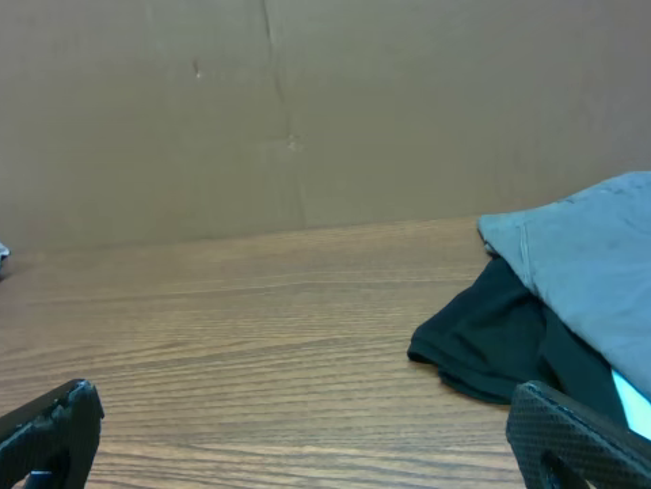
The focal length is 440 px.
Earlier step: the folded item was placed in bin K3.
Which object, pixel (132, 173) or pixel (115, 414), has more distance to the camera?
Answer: pixel (132, 173)
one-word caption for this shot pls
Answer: Fabrics
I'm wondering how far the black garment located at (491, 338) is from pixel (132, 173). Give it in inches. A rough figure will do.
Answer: 21
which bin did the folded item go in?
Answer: It went in bin K3.
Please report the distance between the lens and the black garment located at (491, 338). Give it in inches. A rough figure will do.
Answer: 14
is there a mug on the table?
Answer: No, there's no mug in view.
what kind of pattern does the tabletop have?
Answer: It has a streaky wood grain pattern.
